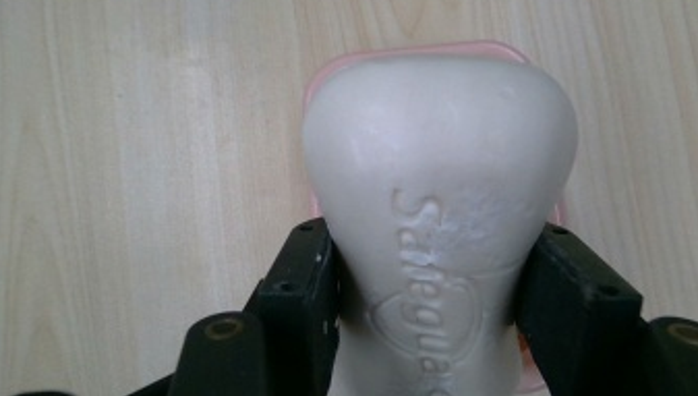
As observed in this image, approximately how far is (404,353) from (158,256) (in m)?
0.138

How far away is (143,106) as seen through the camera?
200 millimetres

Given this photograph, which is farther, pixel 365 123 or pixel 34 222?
pixel 34 222

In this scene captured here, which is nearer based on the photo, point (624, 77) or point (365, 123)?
point (365, 123)

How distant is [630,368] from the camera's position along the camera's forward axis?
64 mm

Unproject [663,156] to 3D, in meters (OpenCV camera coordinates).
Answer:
(0.134, -0.018, 0.182)

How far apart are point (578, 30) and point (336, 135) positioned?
16.6cm

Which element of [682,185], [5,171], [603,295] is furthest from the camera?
[5,171]

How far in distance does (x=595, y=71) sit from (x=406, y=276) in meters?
0.161

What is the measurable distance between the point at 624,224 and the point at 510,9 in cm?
10.5

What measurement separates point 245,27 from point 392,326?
0.163 metres

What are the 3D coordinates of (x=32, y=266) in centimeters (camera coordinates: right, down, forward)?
(-12.9, 2.8, 19.2)

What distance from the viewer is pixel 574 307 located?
0.068 meters

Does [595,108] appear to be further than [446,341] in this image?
Yes

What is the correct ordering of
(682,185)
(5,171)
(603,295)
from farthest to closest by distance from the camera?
(5,171), (682,185), (603,295)

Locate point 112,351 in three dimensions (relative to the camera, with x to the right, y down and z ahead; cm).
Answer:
(-9.4, 6.1, 18.4)

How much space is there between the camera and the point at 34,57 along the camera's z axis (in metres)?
0.208

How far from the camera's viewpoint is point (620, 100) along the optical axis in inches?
7.32

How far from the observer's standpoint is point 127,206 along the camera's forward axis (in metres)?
0.193

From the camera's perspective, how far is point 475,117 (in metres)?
0.072

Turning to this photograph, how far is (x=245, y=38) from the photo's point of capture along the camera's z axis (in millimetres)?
202

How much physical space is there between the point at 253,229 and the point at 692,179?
18.5 centimetres

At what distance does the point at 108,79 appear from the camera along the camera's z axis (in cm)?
20.3
